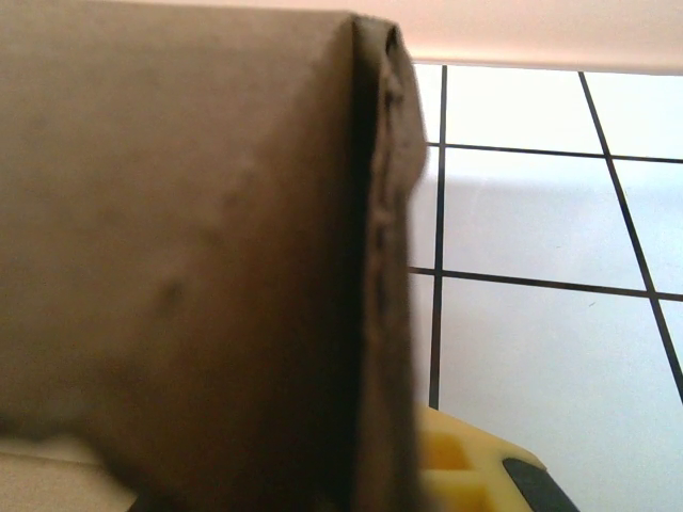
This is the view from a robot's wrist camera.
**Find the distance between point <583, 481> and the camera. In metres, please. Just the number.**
0.152

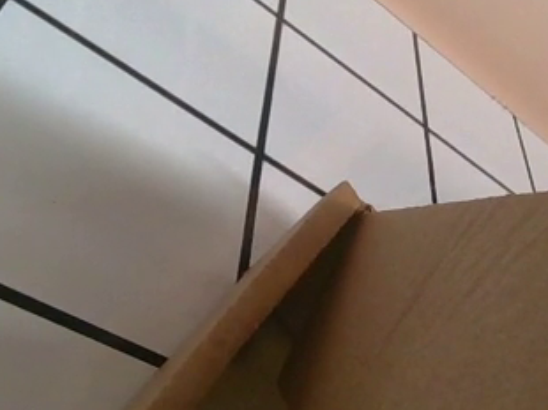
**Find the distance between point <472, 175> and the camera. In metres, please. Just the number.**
0.377

